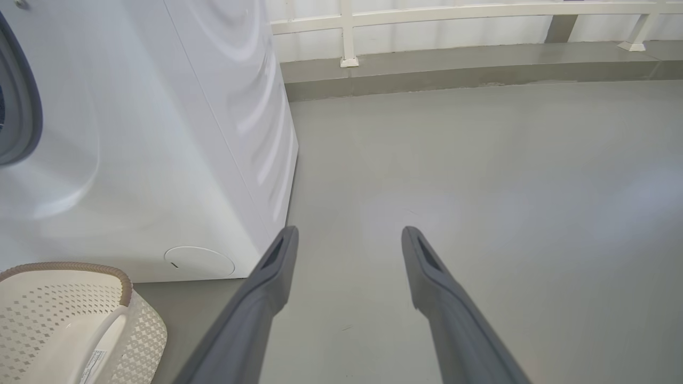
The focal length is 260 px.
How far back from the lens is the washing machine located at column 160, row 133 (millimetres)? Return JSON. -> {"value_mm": 240}
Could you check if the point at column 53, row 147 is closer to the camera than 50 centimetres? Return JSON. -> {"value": true}
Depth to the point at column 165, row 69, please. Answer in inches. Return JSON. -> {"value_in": 8.2}
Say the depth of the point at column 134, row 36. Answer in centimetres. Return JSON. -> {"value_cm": 18.4}
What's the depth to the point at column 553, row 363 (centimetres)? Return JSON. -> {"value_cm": 33.1}
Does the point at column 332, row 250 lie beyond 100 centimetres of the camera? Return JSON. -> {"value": false}
